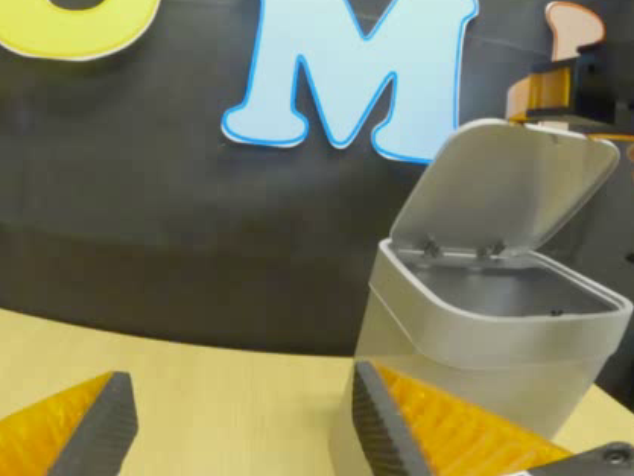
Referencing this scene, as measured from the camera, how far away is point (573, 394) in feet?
1.258

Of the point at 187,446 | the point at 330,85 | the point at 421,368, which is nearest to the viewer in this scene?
the point at 421,368

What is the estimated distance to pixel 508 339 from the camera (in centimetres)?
33.6

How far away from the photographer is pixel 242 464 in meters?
0.501

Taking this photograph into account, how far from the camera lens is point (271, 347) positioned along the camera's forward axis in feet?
2.672

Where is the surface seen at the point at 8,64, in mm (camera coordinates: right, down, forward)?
(-446, -276, 560)

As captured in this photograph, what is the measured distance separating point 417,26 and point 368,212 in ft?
1.096

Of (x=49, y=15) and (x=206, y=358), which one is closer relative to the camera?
(x=49, y=15)

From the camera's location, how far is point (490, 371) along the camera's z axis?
34.4 centimetres

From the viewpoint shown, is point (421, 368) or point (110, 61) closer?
point (421, 368)

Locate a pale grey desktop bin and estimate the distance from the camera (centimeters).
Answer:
(485, 330), 33.2 centimeters

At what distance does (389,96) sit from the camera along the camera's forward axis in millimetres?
699

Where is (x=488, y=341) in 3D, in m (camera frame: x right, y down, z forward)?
(0.126, 0.088, 0.335)

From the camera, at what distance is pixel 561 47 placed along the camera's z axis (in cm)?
73.6

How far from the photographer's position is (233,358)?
74.4cm

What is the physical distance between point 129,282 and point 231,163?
0.268 meters

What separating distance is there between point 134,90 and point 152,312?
1.307 feet

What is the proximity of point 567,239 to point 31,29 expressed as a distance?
0.959 m
